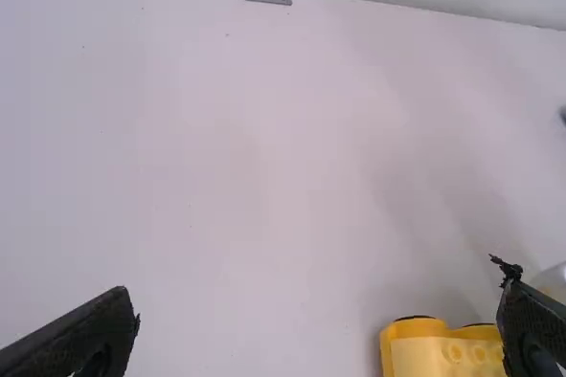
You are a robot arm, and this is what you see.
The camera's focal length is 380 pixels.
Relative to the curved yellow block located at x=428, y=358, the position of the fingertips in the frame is higher.
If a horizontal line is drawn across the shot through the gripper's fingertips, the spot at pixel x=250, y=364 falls below it.
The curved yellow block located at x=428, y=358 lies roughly 12.7 cm from the fingertips.
